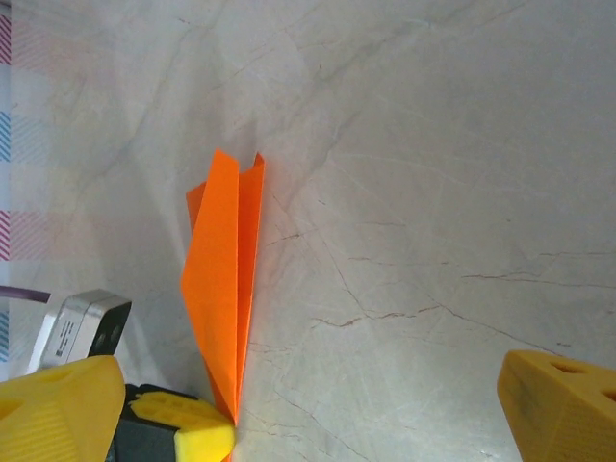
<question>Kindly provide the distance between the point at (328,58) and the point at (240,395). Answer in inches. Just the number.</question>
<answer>7.9</answer>
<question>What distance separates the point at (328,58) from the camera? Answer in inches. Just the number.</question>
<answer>7.6</answer>
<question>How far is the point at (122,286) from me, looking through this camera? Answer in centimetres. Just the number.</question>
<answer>33.8</answer>
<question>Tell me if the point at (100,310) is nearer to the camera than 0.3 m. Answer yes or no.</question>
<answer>yes</answer>
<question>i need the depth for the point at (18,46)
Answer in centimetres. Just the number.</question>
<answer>58.9</answer>
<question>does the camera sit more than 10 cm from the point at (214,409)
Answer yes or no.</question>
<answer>yes</answer>
